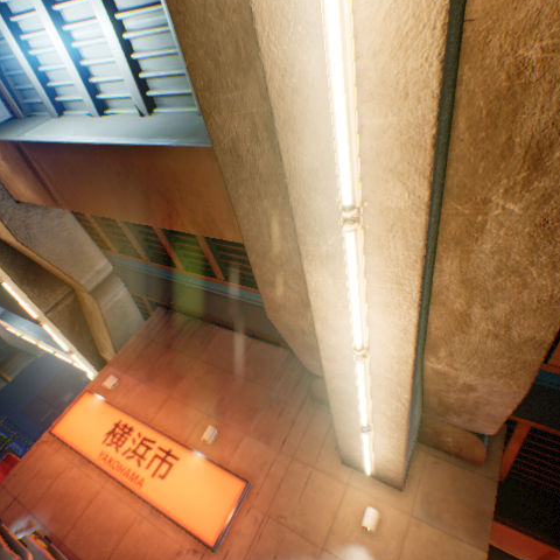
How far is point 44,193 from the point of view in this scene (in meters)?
10.4

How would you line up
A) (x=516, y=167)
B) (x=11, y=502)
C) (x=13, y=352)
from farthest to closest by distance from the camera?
(x=13, y=352) > (x=11, y=502) > (x=516, y=167)

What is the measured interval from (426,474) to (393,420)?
138 inches

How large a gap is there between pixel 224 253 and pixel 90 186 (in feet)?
13.3

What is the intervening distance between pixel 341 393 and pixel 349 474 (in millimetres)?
3658

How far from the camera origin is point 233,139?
4.87m

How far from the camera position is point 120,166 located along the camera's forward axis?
7.84m

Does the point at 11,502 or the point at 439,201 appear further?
the point at 11,502

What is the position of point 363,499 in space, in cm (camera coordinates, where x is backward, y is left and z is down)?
(-889, -194, 520)

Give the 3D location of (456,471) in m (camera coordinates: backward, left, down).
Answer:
(-9.01, -4.13, 4.53)

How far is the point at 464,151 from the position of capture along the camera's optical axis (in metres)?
3.69

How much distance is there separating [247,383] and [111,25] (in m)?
9.67

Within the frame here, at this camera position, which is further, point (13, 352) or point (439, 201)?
point (13, 352)

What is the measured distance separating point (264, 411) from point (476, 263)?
8.14 m

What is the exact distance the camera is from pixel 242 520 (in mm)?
8983

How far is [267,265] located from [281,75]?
11.3 ft

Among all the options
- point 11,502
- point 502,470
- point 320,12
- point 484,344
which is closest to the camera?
point 320,12

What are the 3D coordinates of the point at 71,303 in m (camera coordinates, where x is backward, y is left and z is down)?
(-15.50, 8.95, 1.03)

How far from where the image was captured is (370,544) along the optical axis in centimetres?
826

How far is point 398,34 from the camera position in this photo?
108 inches

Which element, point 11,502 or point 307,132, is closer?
point 307,132

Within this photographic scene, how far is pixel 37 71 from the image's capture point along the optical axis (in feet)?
30.1

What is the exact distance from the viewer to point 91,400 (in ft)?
39.7
